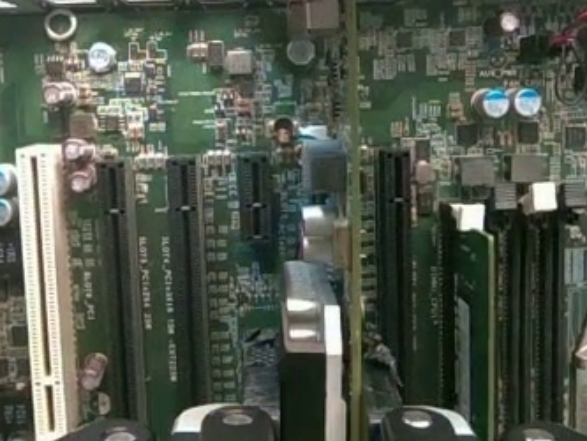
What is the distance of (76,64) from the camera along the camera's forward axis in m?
0.20

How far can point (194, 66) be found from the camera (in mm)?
200

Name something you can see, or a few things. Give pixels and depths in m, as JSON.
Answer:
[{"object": "gpu", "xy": [312, 399], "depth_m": 0.123}]

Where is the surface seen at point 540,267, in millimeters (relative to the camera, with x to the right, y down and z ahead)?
(75, 14, 216)

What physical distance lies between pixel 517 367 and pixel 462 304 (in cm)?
3.3

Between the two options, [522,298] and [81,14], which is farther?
[522,298]

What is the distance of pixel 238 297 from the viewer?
21.4 centimetres

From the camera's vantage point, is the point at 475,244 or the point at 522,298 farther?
the point at 522,298

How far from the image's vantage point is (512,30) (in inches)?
7.64

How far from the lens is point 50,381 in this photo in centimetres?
20.2

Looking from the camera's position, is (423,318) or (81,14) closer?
(81,14)

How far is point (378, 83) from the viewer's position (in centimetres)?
20.5

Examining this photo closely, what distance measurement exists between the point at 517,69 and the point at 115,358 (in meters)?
0.15

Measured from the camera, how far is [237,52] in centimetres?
20.0

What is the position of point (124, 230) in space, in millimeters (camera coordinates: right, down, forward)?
(-50, 3, 206)

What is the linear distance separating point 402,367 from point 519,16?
0.11m

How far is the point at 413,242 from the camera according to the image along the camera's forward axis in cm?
21.3

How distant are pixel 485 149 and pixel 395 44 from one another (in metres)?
0.04
